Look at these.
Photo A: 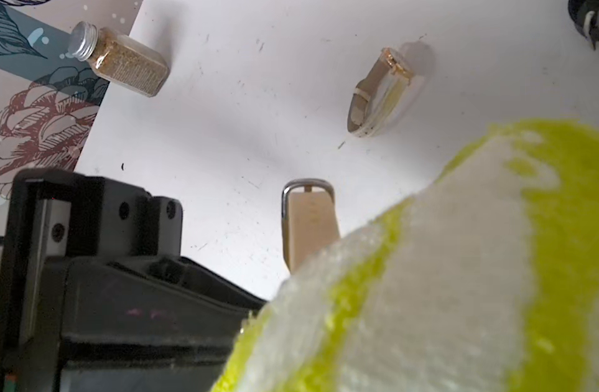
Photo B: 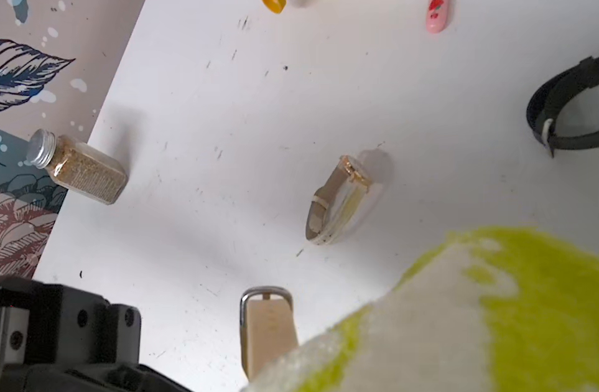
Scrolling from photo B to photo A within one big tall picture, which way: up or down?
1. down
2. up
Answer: 1
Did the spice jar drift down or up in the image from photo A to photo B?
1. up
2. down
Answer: 2
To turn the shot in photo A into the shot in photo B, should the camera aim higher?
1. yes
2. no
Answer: 1
